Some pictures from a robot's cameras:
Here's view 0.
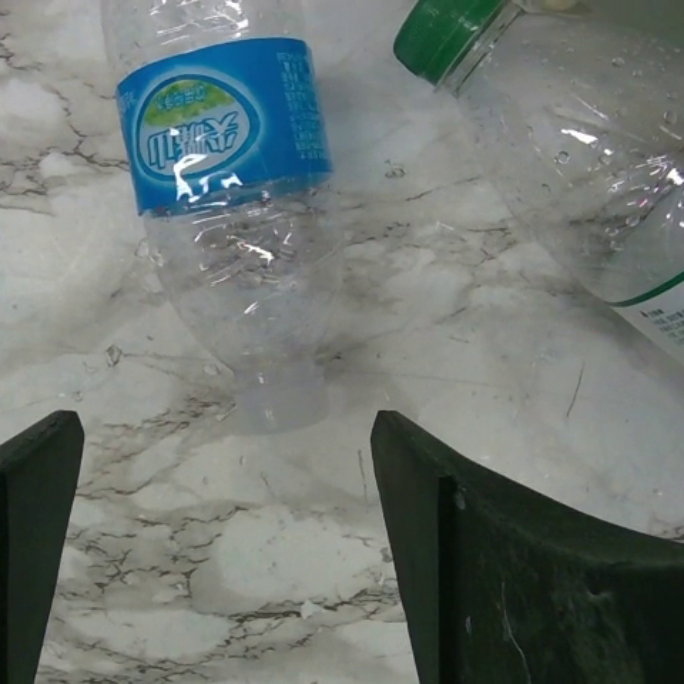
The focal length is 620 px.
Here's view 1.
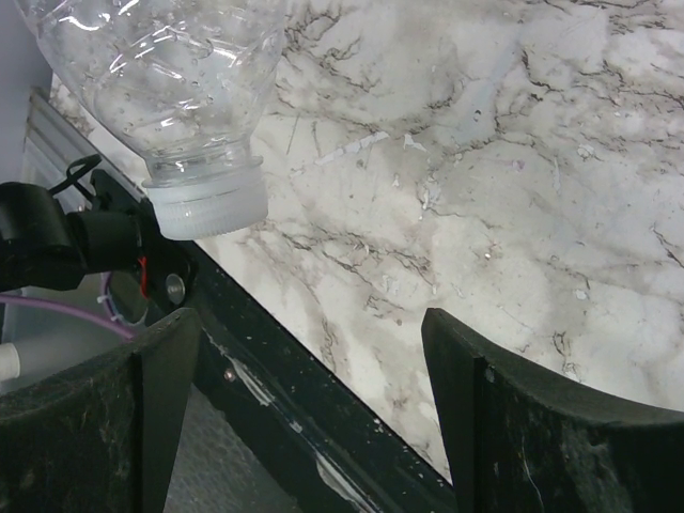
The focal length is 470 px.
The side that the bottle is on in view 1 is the left.
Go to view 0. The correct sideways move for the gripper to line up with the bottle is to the right.
